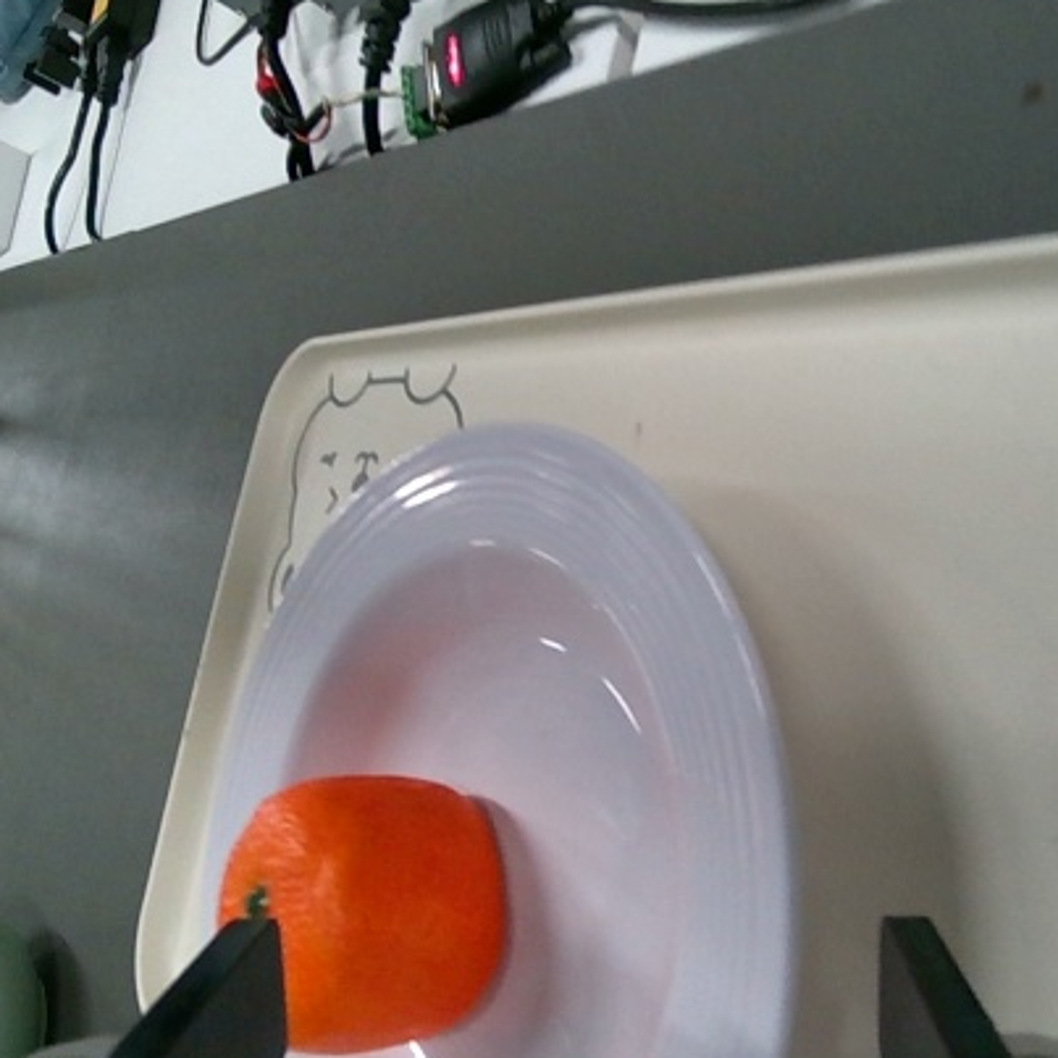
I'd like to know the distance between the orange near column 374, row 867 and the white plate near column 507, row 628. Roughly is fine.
73 mm
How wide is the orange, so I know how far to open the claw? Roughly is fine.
70 mm
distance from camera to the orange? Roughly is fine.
237 mm
